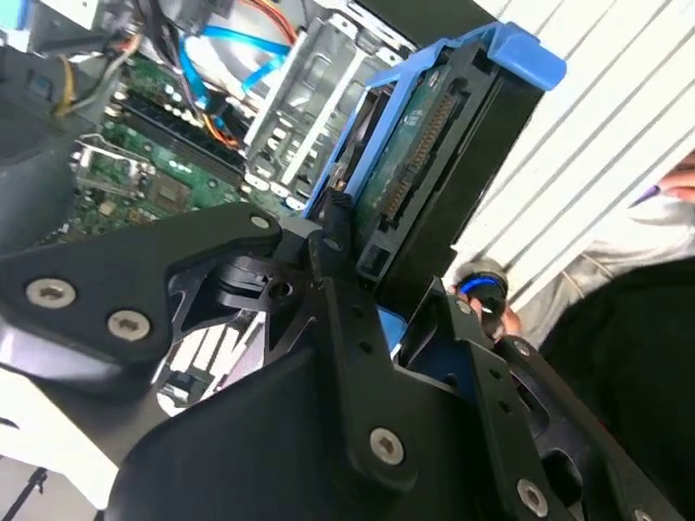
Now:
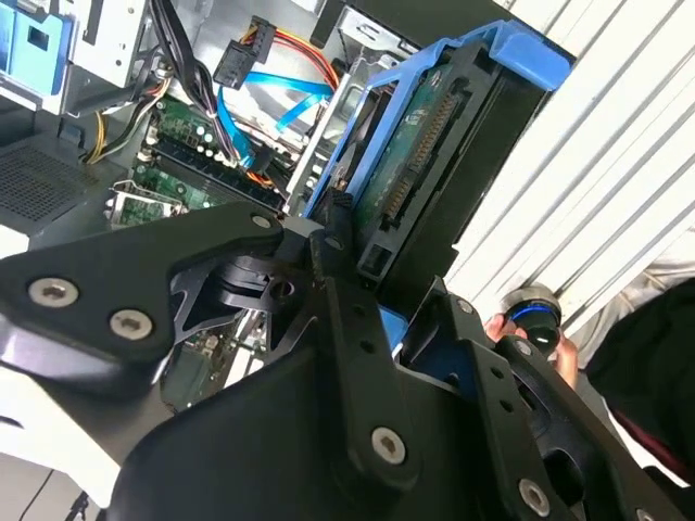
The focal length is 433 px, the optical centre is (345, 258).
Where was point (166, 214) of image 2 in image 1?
[133, 173]
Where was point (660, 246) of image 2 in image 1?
[600, 227]
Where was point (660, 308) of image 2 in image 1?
[607, 295]
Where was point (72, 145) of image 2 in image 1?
[40, 98]
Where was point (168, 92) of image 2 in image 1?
[139, 50]
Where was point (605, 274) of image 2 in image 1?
[550, 251]
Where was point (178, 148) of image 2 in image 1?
[146, 105]
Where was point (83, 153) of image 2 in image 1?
[50, 105]
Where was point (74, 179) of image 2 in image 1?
[41, 128]
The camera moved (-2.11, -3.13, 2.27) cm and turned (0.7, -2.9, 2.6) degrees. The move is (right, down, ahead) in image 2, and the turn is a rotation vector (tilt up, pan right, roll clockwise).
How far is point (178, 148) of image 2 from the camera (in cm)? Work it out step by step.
Same point in image 1: (146, 105)
Lens distortion: small
Without the rotation = (146, 105) rotated by (-0.7, 2.9, -2.6) degrees = (166, 123)
Disparity in y = 123 - 148 = -25 px
Pixels from centre = 123 - 258 = -135 px
Depth = (focal length × move down - pixels from centre × move ahead) / disparity = (433 × (-3.13) - (-135) × 2.27) / (-25) = (-1355.29 - (-306.45)) / (-25) = -1048.84 / (-25) = 42.0 cm
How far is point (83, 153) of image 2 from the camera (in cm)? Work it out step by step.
Same point in image 1: (50, 105)
Lens distortion: small
Without the rotation = (50, 105) rotated by (-0.7, 2.9, -2.6) degrees = (76, 128)
Disparity in y = 128 - 153 = -25 px
Pixels from centre = 128 - 258 = -130 px
Depth = (focal length × move down - pixels from centre × move ahead) / disparity = (433 × (-3.13) - (-130) × 2.27) / (-25) = (-1355.29 - (-295.1)) / (-25) = -1060.19 / (-25) = 42.4 cm
